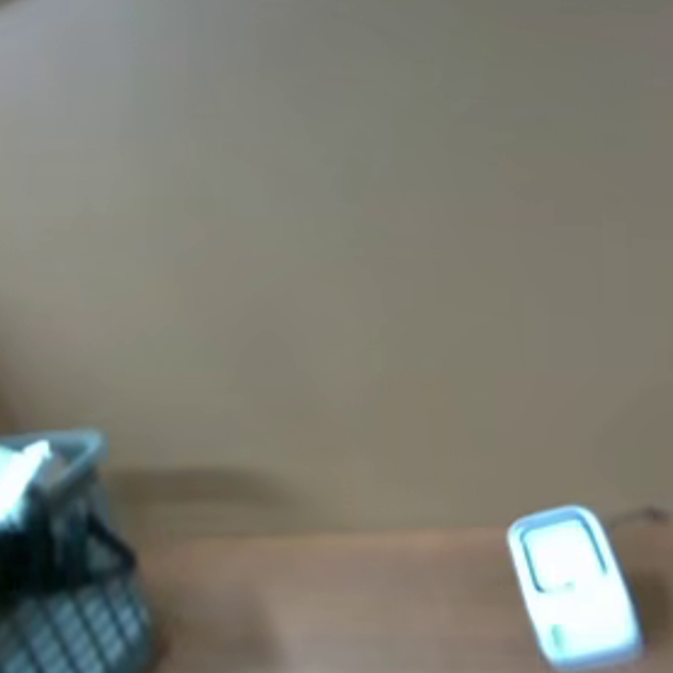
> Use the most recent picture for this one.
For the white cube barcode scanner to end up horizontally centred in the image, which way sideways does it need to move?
left
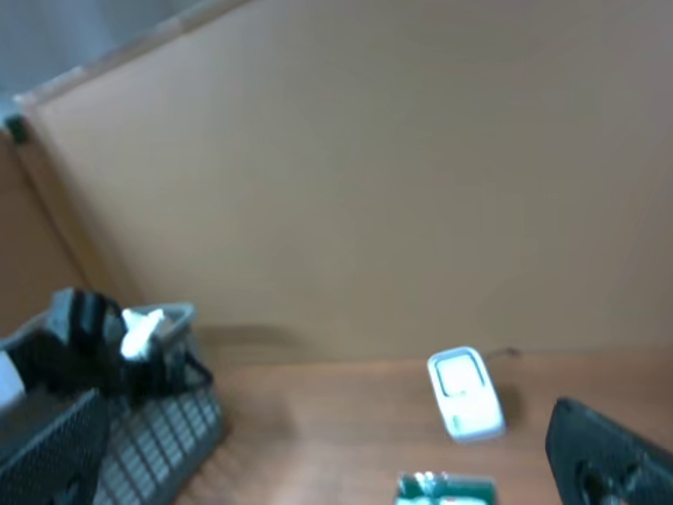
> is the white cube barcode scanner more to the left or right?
right
